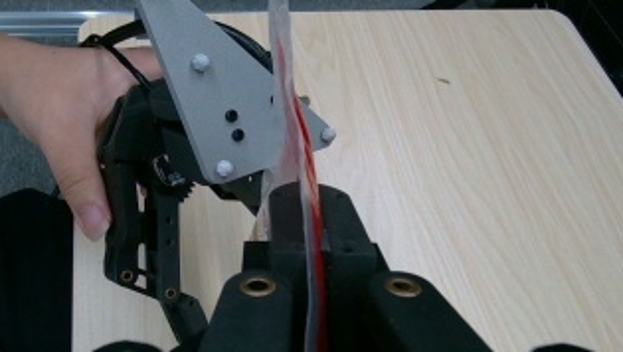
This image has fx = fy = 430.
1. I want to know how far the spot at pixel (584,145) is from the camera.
48.3 cm.
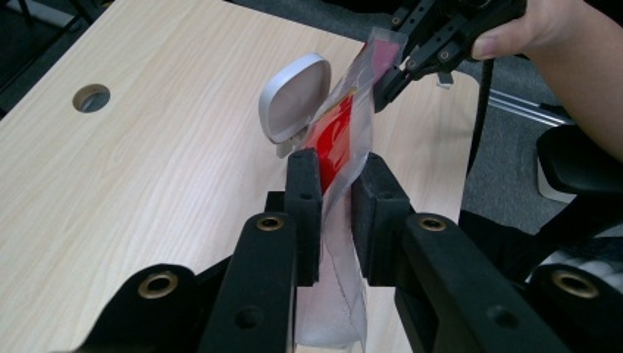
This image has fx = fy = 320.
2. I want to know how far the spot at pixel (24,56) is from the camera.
121.1 cm.
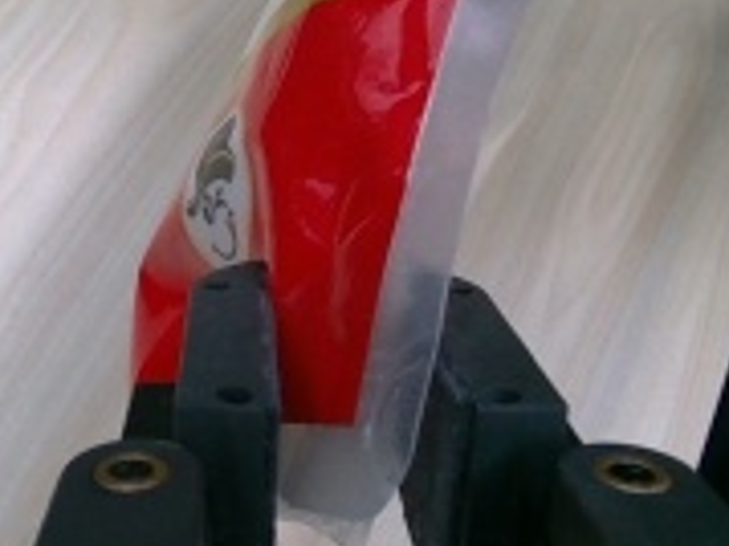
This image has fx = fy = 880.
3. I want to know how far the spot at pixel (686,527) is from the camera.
7.1 cm.
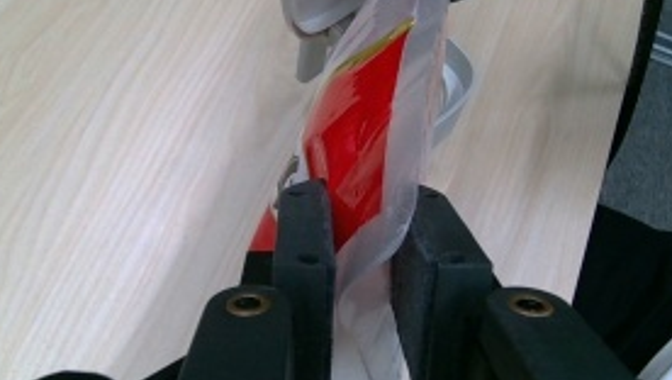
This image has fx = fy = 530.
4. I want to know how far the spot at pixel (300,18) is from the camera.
28.2 cm.
